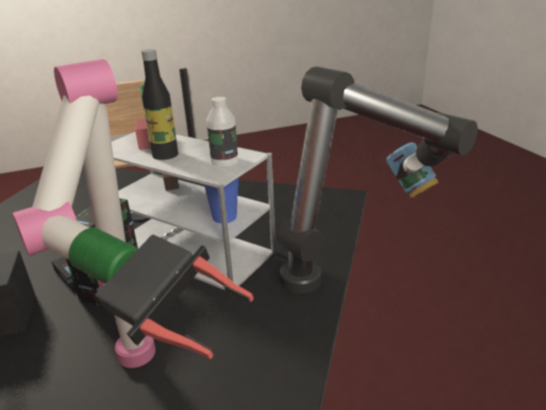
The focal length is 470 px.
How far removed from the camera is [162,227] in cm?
130.0

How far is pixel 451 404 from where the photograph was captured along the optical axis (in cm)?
182.1

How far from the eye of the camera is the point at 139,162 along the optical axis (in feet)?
3.408

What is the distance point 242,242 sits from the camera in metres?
1.220

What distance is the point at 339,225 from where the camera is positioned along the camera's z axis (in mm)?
1288

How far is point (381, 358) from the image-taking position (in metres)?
2.036

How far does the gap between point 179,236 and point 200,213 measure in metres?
0.194

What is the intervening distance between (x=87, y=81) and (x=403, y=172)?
31.78 inches

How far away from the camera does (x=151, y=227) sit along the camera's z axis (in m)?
1.302

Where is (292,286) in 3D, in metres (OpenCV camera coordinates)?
(0.042, 0.179, 1.031)

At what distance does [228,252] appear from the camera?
993mm

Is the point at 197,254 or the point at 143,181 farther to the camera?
the point at 143,181

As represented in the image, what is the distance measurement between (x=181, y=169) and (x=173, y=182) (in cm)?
21.1

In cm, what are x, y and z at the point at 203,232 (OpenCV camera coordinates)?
(-15.2, 6.0, 101.9)

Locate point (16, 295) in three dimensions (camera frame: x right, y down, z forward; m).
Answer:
(-0.520, 0.183, 0.949)

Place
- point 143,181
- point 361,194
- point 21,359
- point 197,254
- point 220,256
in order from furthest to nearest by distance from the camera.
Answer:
point 361,194
point 143,181
point 220,256
point 21,359
point 197,254

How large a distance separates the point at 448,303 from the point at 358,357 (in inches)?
23.45

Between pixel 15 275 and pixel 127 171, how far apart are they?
74.5 cm

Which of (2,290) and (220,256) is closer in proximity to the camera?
(2,290)

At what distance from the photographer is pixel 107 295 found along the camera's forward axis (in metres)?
0.454

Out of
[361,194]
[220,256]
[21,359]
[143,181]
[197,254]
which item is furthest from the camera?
[361,194]

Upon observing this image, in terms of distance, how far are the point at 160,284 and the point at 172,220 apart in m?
0.630
